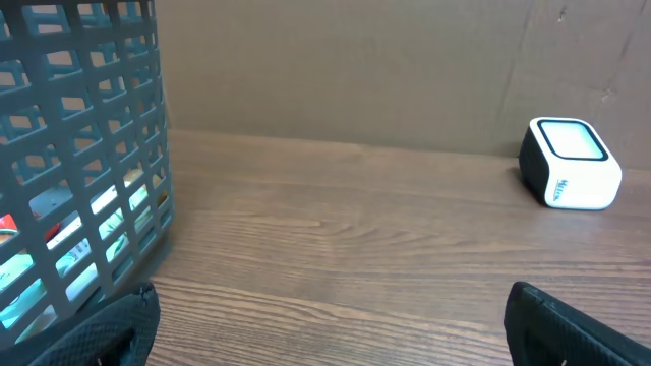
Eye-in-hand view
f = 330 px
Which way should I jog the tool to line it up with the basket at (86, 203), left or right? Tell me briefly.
Easy: left.

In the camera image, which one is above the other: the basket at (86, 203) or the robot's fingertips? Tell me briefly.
In the camera image, the basket at (86, 203) is above the robot's fingertips.

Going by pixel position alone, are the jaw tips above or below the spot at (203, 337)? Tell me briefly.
The jaw tips appear above the spot at (203, 337) in the picture.

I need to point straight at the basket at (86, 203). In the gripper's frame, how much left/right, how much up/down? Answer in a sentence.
Move the gripper 0.155 m to the left and 0.033 m down.

